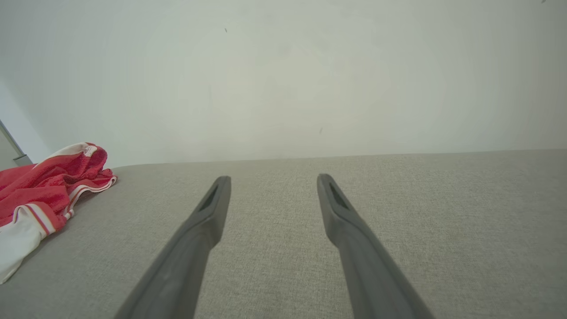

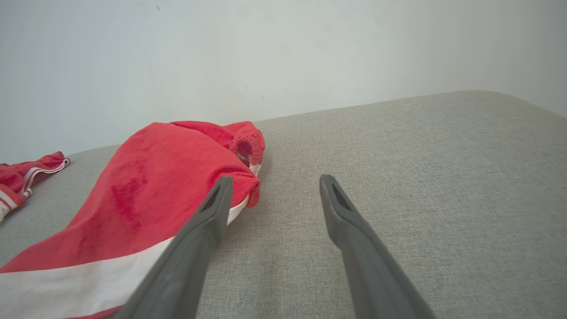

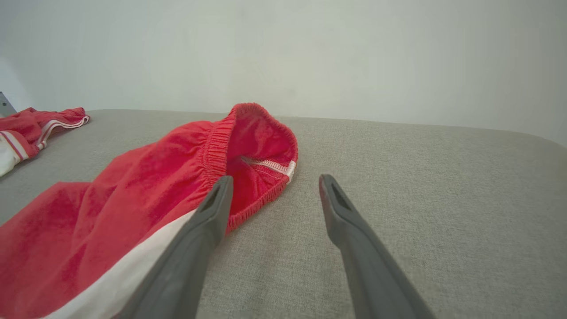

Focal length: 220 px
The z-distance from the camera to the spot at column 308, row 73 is 51 cm.
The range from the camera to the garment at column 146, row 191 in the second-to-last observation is 19 cm.
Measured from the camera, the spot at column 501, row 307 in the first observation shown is 14 cm away.
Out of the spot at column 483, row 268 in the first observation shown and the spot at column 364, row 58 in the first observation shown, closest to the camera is the spot at column 483, row 268 in the first observation shown.
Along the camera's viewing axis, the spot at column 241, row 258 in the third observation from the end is 21 cm out.
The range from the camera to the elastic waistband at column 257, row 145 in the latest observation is 24 cm.
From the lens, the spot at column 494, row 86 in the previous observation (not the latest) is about 52 cm away.
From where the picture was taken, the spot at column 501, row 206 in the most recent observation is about 20 cm away.
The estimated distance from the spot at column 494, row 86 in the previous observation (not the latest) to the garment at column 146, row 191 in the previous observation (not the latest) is 76 cm.
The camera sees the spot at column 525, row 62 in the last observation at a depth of 39 cm.
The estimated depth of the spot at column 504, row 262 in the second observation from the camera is 14 cm.
